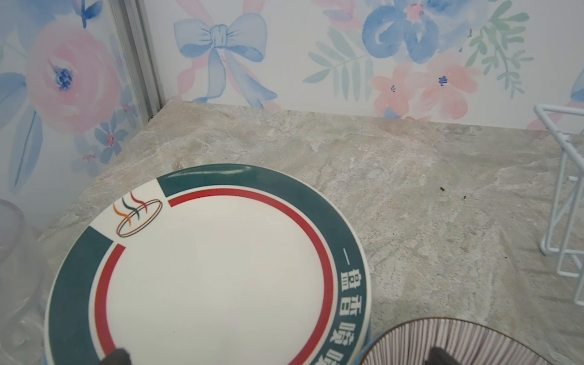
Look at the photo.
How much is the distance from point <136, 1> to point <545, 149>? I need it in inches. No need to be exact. roughly 24in
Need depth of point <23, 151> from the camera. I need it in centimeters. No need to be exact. roughly 30cm
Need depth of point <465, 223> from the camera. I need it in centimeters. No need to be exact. roughly 31cm
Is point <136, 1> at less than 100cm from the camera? yes
